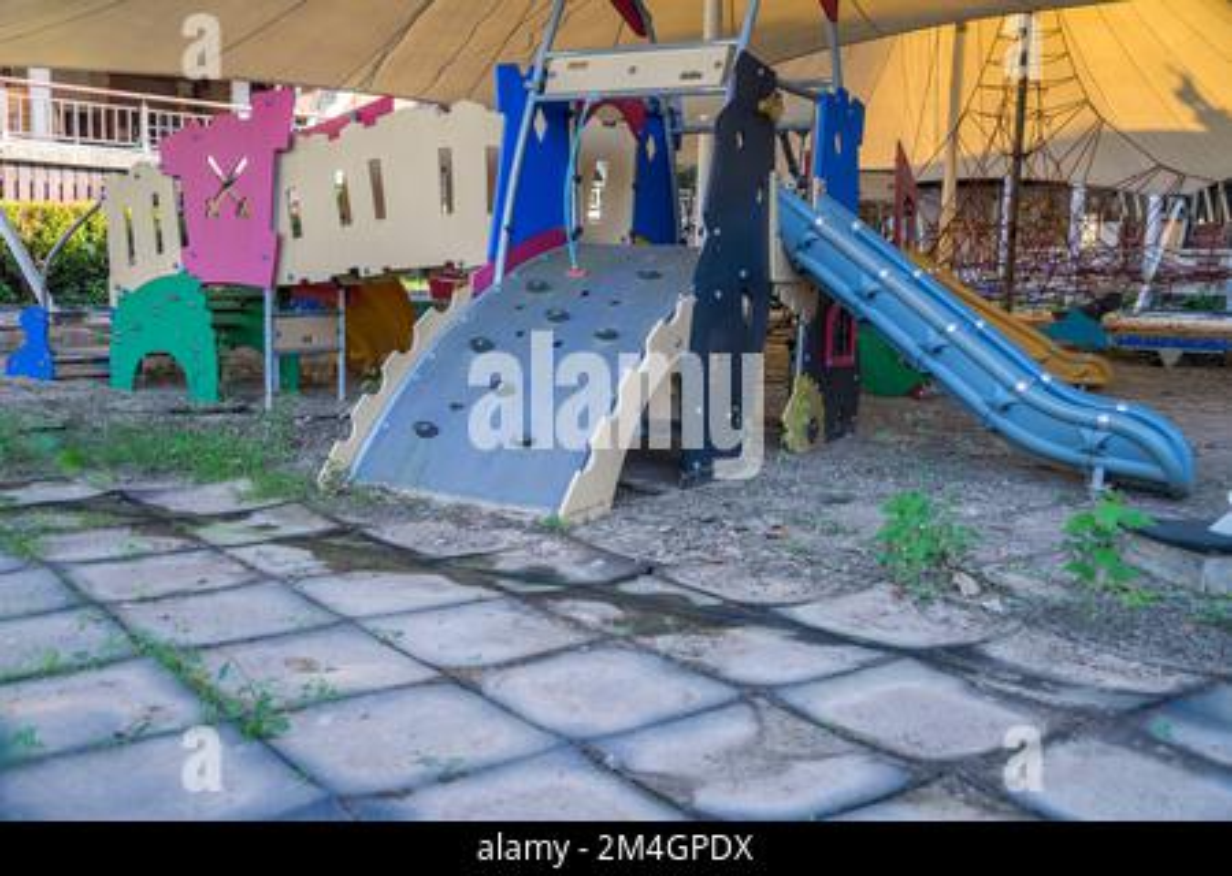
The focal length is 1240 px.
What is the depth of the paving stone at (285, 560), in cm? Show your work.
Edge pixels: (231, 554), (327, 565)
Real size ≈ 33.7 cm
Size in the image = √((327 - 231)² + (565 - 554)²) = 97 px
Distance from the camera = focal length · real size / size in the image = 1240 · 33.7 / 97 = 430.8 cm
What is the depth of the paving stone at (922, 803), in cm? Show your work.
Edge pixels: (833, 819), (1037, 819)
Real size ≈ 40.6 cm
Size in the image = 1037 - 833 = 204 px
Distance from the camera = focal length · real size / size in the image = 1240 · 40.6 / 204 = 246.8 cm
